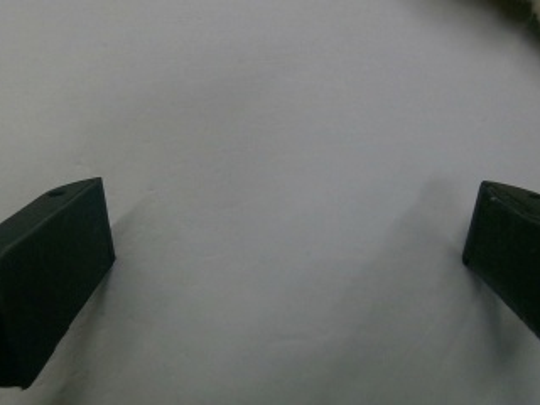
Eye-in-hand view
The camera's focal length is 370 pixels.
> Give me the range from the camera to the surface at x=43, y=115. Answer in m. Return JSON.
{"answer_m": 0.113}
> distance from camera to the surface at x=117, y=98? Answer in m. Return JSON.
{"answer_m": 0.116}
> Tell me the distance from the camera to the surface at x=250, y=243. Answer in m. Return JSON.
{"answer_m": 0.098}
> What distance separates the surface at x=394, y=186 from the camera? Answer in m. Return JSON.
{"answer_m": 0.107}
> What distance separates the surface at x=507, y=373 from the camera? Answer in m. Return JSON.
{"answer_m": 0.087}
> Give the 3D distance separating the surface at x=507, y=373 and the surface at x=250, y=243. Answer in m. Return JSON.
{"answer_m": 0.069}
> I'd like the distance from the camera to the surface at x=373, y=201. Answer in m. Return JSON.
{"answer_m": 0.105}
